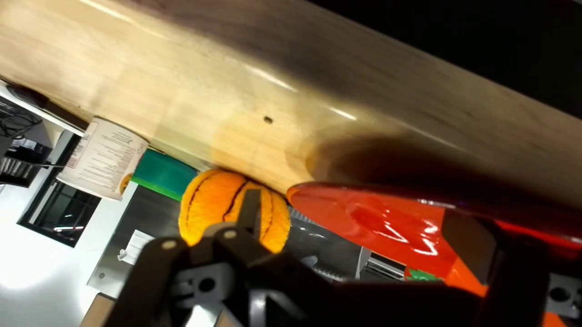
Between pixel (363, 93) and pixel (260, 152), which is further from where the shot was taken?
pixel (260, 152)
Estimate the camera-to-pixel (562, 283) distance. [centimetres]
11.1cm
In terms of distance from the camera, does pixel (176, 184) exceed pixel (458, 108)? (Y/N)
Y
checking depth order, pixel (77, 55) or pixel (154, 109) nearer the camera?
pixel (77, 55)
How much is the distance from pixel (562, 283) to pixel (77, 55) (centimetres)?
25.1cm
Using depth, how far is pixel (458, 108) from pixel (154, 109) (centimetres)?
21.1cm
